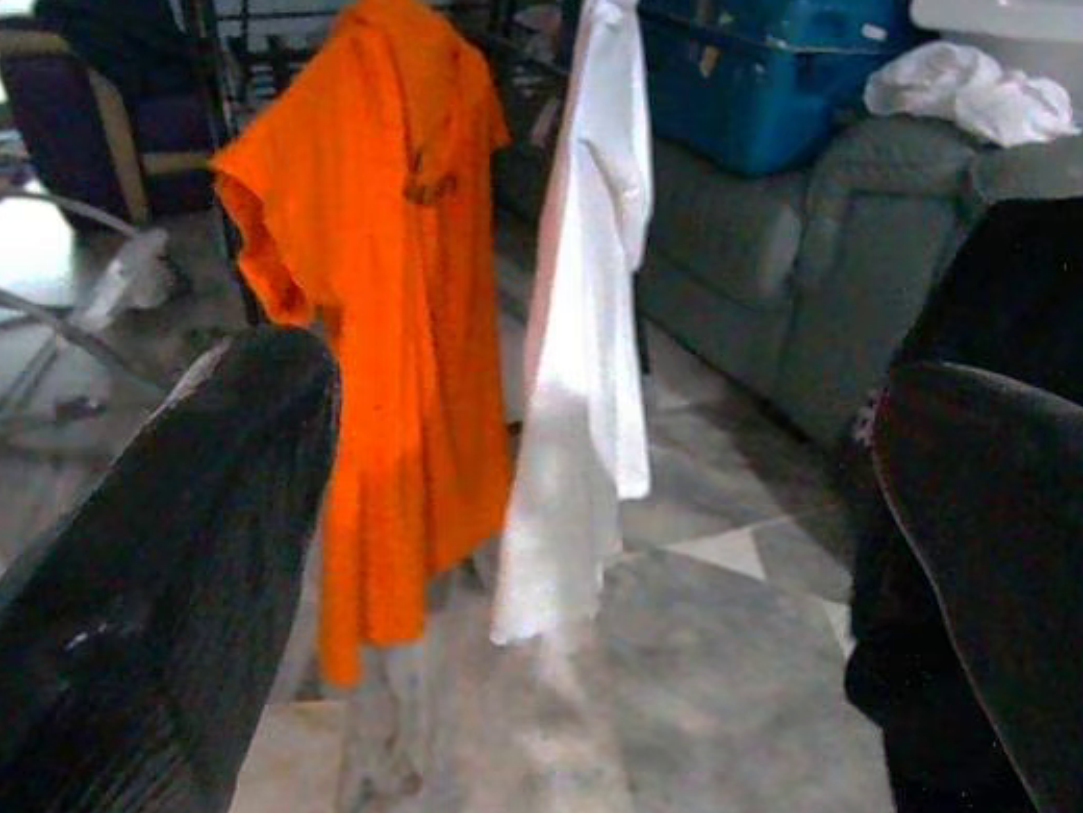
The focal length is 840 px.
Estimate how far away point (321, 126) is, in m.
0.56
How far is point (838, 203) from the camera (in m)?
1.12
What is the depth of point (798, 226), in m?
1.17
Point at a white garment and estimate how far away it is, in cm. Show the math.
Pixel: (952, 82)
Endpoints: (882, 70), (1072, 117)
Size in pixels = √((1072 - 882)² + (117 - 70)²) = 196 px
True size ≈ 22.8 cm
Depth = focal length · true size / size in pixels = 840 · 22.8 / 196 = 97.7 cm
